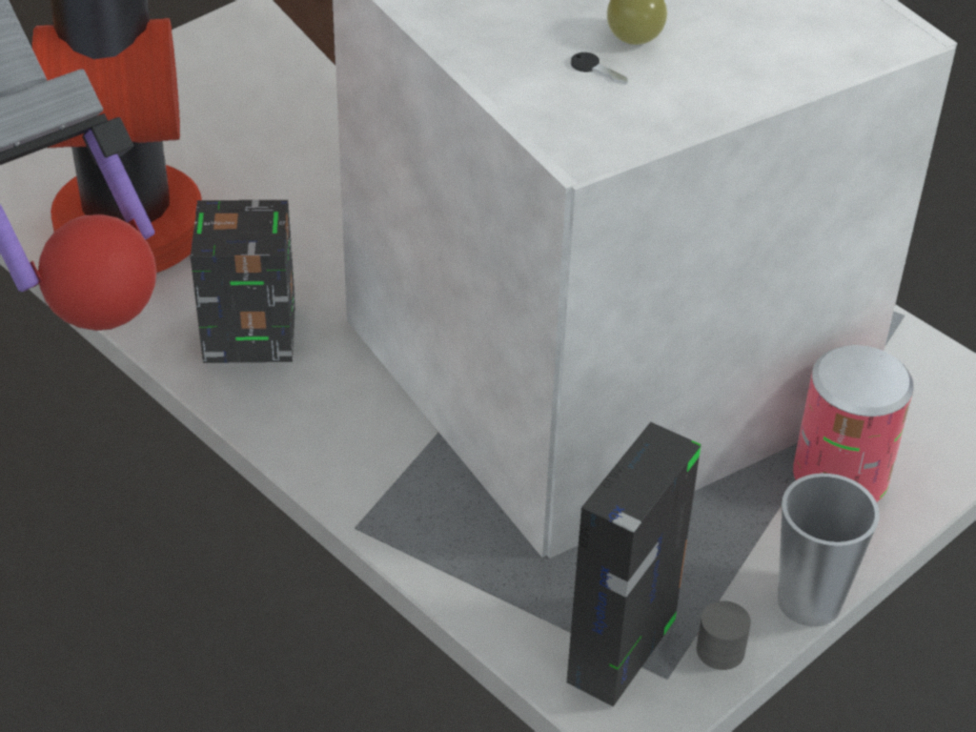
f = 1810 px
The camera sees the cup at (819, 562) at a depth of 1.2 m.
Between the can at (854, 416) and the surface at (244, 185), the one that comes first in depth is the can at (854, 416).
The surface at (873, 348) and the box at (631, 561) differ in depth, and the closer of them is the box at (631, 561).
